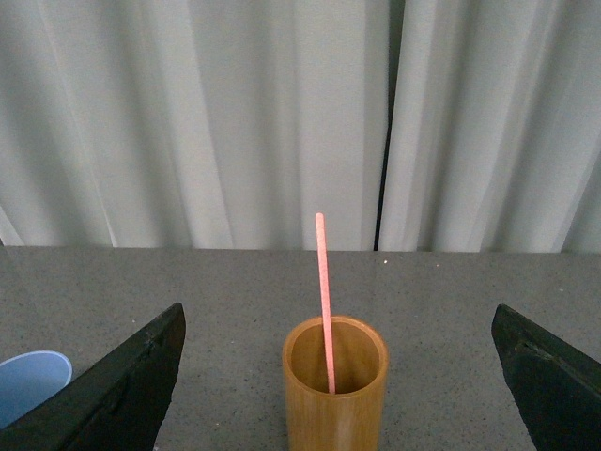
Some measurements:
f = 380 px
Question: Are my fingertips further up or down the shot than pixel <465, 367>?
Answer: Up

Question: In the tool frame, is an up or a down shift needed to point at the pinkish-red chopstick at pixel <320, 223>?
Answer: Down

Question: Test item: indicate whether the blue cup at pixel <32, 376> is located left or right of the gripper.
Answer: Left

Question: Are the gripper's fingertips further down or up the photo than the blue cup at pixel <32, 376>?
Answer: Up

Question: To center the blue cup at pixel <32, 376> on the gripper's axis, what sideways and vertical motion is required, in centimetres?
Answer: 23.9 cm left, then 19.7 cm down

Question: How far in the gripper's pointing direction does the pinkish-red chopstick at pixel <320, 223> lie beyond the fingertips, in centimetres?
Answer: Roughly 18.4 cm

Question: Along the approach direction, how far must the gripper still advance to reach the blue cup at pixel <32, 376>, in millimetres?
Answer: Roughly 135 mm

